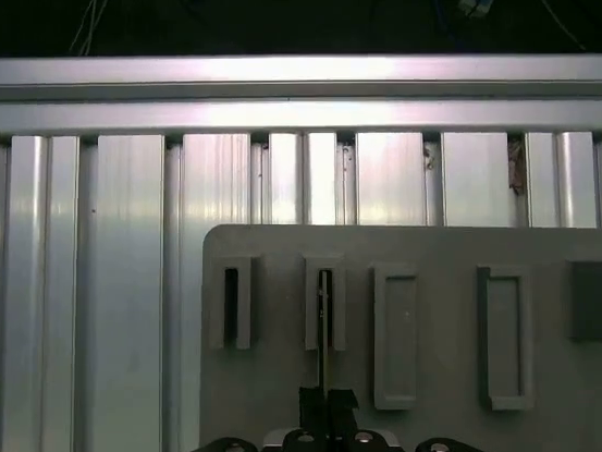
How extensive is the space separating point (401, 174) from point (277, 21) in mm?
1003

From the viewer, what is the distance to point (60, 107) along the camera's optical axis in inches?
7.91

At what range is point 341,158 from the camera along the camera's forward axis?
202 mm

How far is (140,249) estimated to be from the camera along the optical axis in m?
0.196

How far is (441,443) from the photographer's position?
105 millimetres

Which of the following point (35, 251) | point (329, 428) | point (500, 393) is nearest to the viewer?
point (329, 428)

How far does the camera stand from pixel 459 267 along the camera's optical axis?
0.611ft

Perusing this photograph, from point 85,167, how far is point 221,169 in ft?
0.213

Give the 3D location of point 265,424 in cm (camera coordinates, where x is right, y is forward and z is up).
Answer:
(-1.5, 18.0, -8.4)

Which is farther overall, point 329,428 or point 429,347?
point 429,347

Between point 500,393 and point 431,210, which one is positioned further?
point 431,210

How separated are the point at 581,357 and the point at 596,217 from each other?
0.211 ft

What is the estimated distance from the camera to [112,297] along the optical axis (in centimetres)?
19.3

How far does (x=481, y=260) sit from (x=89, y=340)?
178 millimetres

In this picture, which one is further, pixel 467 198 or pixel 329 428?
pixel 467 198

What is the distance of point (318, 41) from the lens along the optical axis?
1.070 m

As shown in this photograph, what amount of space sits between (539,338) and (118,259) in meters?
0.190

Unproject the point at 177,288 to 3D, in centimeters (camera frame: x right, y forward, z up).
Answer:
(-5.6, 19.5, -2.8)

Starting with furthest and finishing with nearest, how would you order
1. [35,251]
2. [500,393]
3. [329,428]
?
[35,251]
[500,393]
[329,428]

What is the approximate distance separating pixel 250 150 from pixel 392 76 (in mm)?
74

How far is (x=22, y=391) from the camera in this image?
7.42 inches

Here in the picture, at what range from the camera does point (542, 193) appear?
199 mm

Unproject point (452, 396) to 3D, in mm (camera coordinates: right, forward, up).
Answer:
(65, 181, -73)
